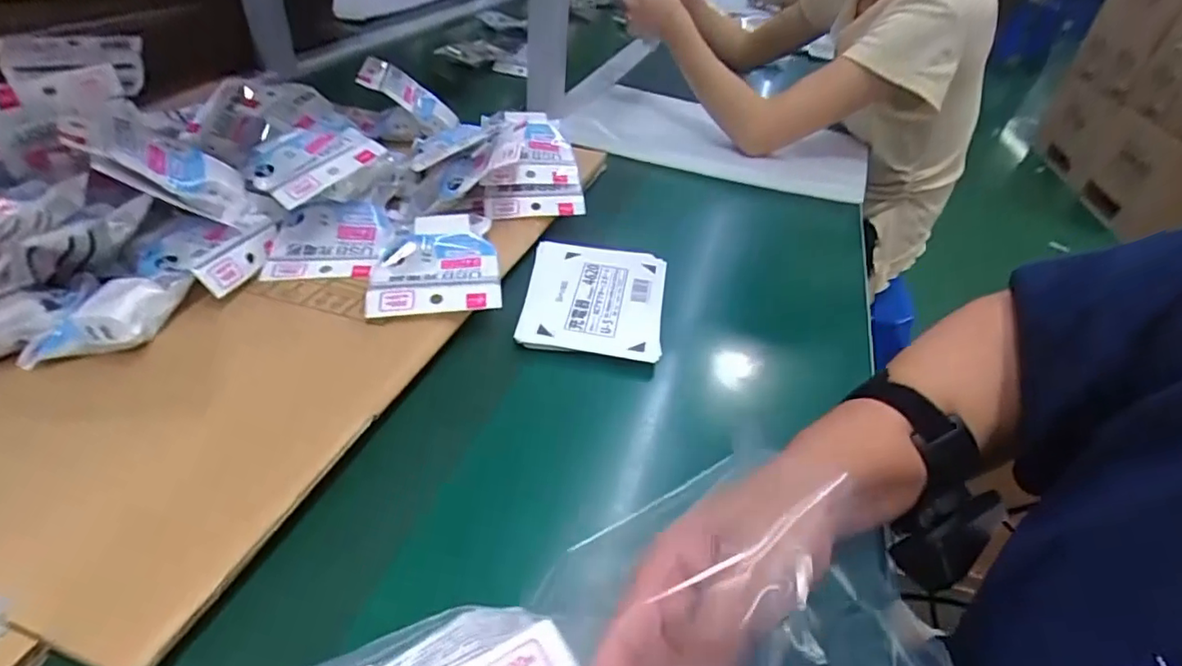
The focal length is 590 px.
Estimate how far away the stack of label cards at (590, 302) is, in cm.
50.0
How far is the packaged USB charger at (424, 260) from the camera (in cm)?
47.5
